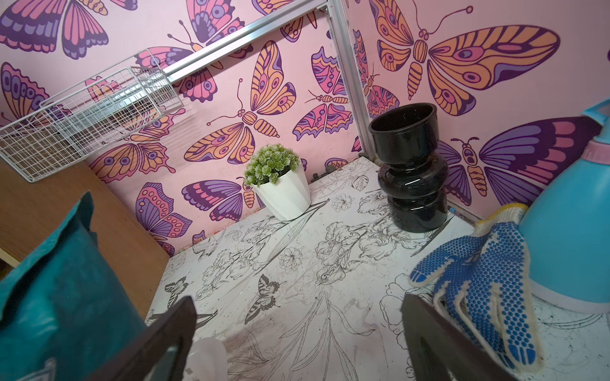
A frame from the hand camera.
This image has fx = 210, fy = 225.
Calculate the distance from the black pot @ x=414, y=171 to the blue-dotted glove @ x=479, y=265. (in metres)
0.137 m
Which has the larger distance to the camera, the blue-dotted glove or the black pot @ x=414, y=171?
the black pot
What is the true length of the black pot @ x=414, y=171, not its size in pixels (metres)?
0.197 m
